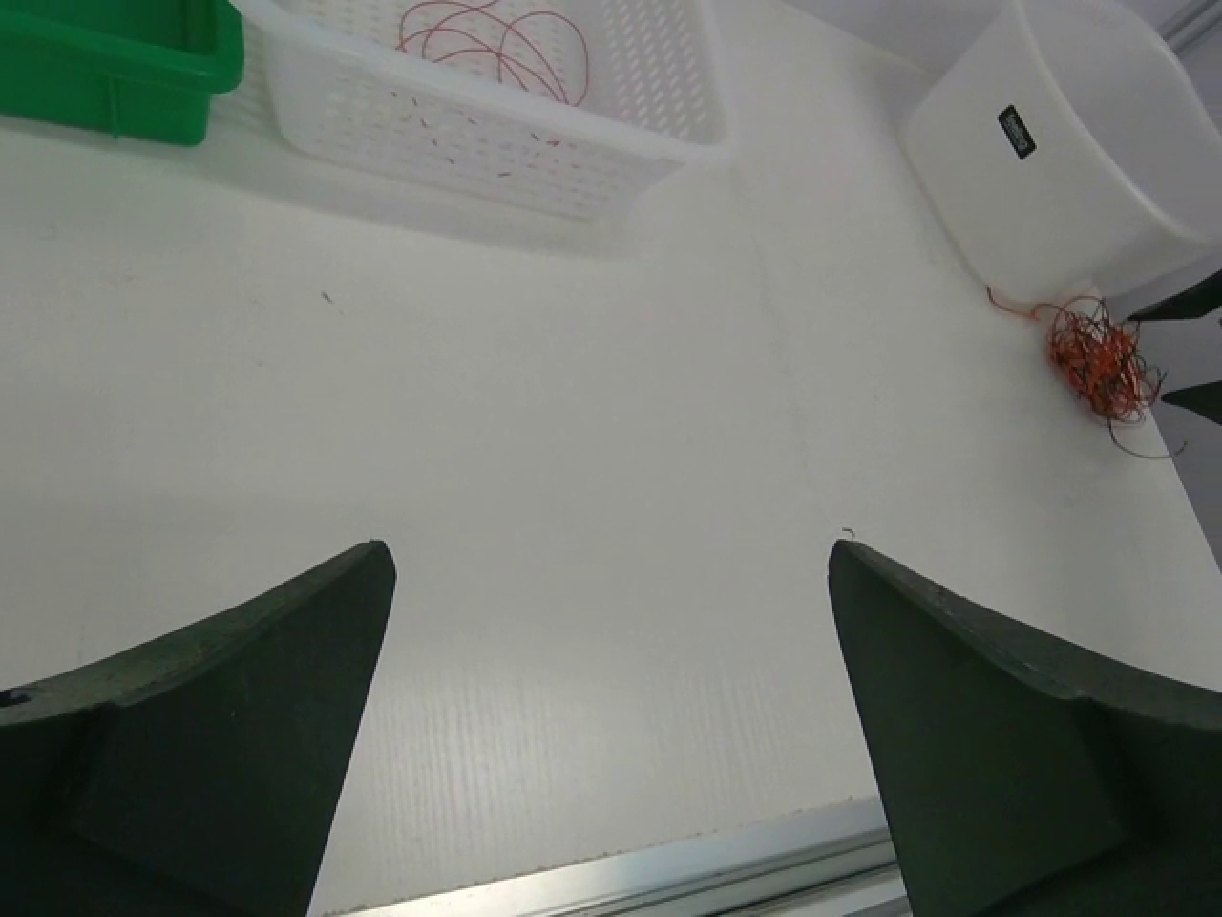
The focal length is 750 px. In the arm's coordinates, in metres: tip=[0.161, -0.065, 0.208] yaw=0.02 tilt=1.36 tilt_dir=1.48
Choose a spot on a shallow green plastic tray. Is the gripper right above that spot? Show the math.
Shallow green plastic tray: at (134, 67)
Spot straight below the gripper: (364, 706)
Error right in the image ≈ -0.140 m
Error up in the image ≈ 0.245 m
Image right, in the arm's axes = (cos(yaw), sin(yaw)) = (cos(0.02), sin(0.02)) = (1.000, 0.020)
Image up, in the arm's axes = (-sin(yaw), cos(yaw)) = (-0.020, 1.000)
Move = error right × image right + error up × image up = -0.140 × (1.000, 0.020) + 0.245 × (-0.020, 1.000) = (-0.145, 0.242) m
New position = tip + move = (0.161, -0.065) + (-0.145, 0.242) = (0.016, 0.177) m
Distance to move = √((-0.145)² + 0.242²) = 0.282 m
Lined up (within 0.02 m)? 0.282 ≥ 0.02, so no
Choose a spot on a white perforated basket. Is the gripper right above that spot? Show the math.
White perforated basket: at (358, 104)
Spot straight below the gripper: (364, 706)
Error right in the image ≈ -0.053 m
Error up in the image ≈ 0.257 m
Image right, in the arm's axes = (cos(yaw), sin(yaw)) = (cos(0.02), sin(0.02)) = (1.000, 0.020)
Image up, in the arm's axes = (-sin(yaw), cos(yaw)) = (-0.020, 1.000)
Move = error right × image right + error up × image up = -0.053 × (1.000, 0.020) + 0.257 × (-0.020, 1.000) = (-0.058, 0.256) m
New position = tip + move = (0.161, -0.065) + (-0.058, 0.256) = (0.103, 0.191) m
Distance to move = √((-0.058)² + 0.256²) = 0.262 m
Lined up (within 0.02 m)? 0.262 ≥ 0.02, so no
